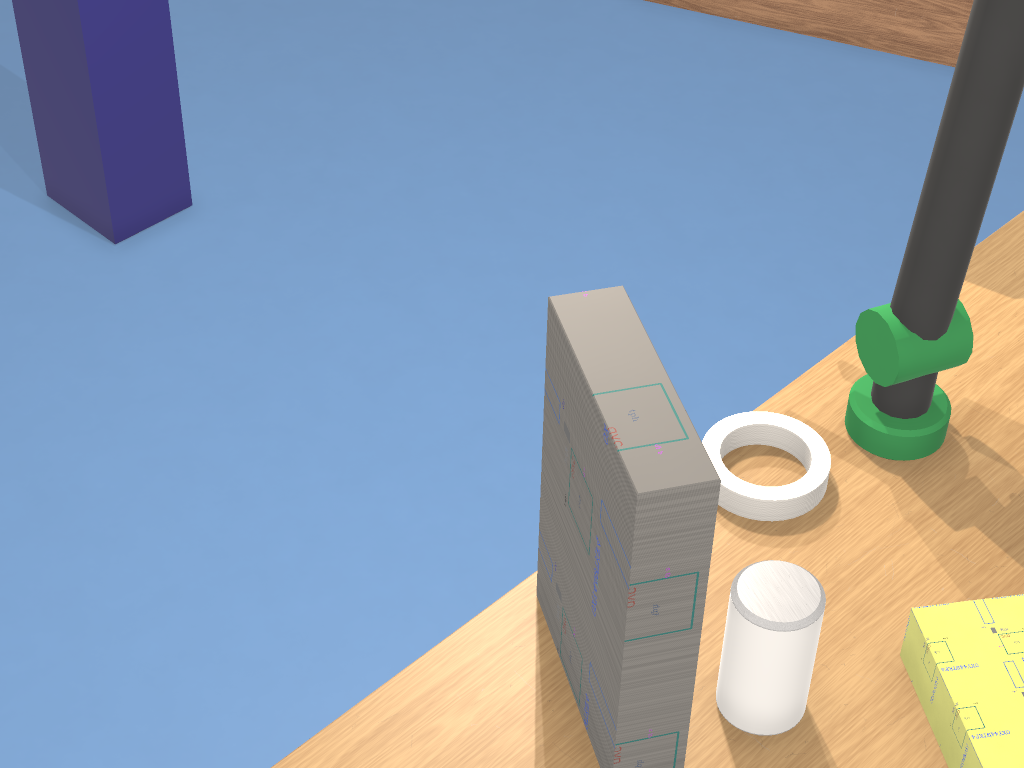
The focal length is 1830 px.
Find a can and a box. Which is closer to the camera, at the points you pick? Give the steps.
Can: pixel (769, 646), depth ≈ 126.2 cm
Box: pixel (622, 530), depth ≈ 113.9 cm
Comparison: 113.9 < 126.2
Closer: box
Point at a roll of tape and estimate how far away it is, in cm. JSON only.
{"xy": [782, 438], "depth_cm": 155.3}
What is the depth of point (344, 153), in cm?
346.9
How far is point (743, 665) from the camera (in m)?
1.287
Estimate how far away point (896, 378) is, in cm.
148.8
